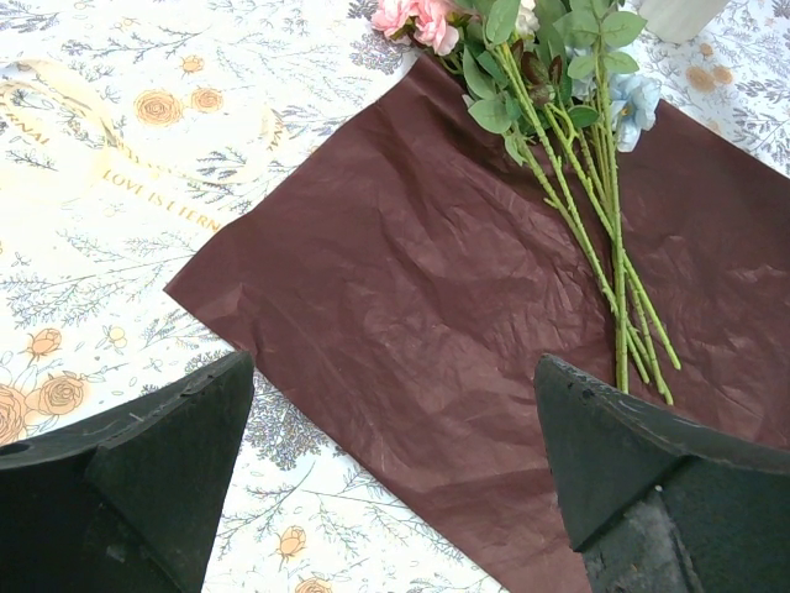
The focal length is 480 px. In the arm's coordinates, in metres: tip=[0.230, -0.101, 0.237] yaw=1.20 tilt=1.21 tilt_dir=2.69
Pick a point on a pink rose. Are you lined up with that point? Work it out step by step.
Pink rose: pixel (435, 33)
Going straight down, the gripper lands at: (323, 424)
Gap right in the picture: about 0.075 m
Gap up in the picture: about 0.343 m
Picture right, in the arm's axes = (cos(yaw), sin(yaw)) = (cos(1.20), sin(1.20)) = (0.362, 0.932)
Picture up, in the arm's axes = (-sin(yaw), cos(yaw)) = (-0.932, 0.362)
Move = gap right * picture right + gap up * picture up = 0.075 * (0.362, 0.932) + 0.343 * (-0.932, 0.362) = (-0.293, 0.194) m
New position = tip + move = (0.230, -0.101) + (-0.293, 0.194) = (-0.063, 0.093) m
Length of the move = sqrt((-0.293)^2 + 0.194^2) = 0.351 m
Lined up (within 0.02 m)? 0.351 >= 0.02, so no
